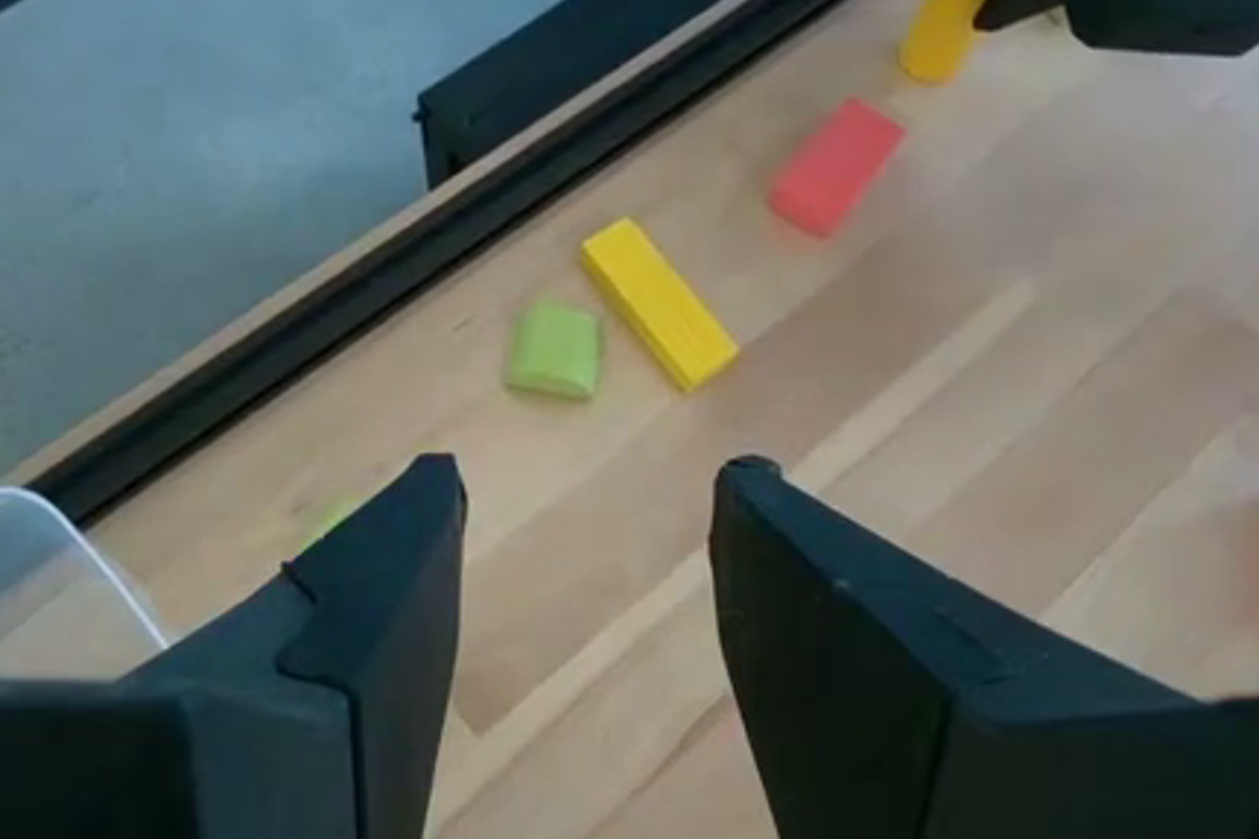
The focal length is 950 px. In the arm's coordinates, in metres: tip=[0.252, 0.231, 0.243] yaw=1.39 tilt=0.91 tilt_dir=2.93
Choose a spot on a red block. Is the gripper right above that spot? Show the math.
Red block: at (833, 168)
Where the gripper would land: (507, 785)
Error right in the picture: about 0.138 m
Error up in the picture: about 0.233 m
Picture right, in the arm's axes = (cos(yaw), sin(yaw)) = (cos(1.39), sin(1.39)) = (0.180, 0.984)
Picture up, in the arm's axes = (-sin(yaw), cos(yaw)) = (-0.984, 0.180)
Move = error right * picture right + error up * picture up = 0.138 * (0.180, 0.984) + 0.233 * (-0.984, 0.180) = (-0.204, 0.178) m
Goal = tip + move = (0.252, 0.231) + (-0.204, 0.178) = (0.048, 0.409) m
Distance to move = sqrt((-0.204)^2 + 0.178^2) = 0.271 m
Lined up (within 0.02 m)? 0.271 >= 0.02, so no
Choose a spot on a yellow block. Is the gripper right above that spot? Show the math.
Yellow block: at (652, 299)
Where the gripper would land: (507, 785)
Error right in the picture: about 0.058 m
Error up in the picture: about 0.172 m
Picture right, in the arm's axes = (cos(yaw), sin(yaw)) = (cos(1.39), sin(1.39)) = (0.180, 0.984)
Picture up, in the arm's axes = (-sin(yaw), cos(yaw)) = (-0.984, 0.180)
Move = error right * picture right + error up * picture up = 0.058 * (0.180, 0.984) + 0.172 * (-0.984, 0.180) = (-0.159, 0.088) m
Goal = tip + move = (0.252, 0.231) + (-0.159, 0.088) = (0.093, 0.319) m
Distance to move = sqrt((-0.159)^2 + 0.088^2) = 0.182 m
Lined up (within 0.02 m)? 0.182 >= 0.02, so no
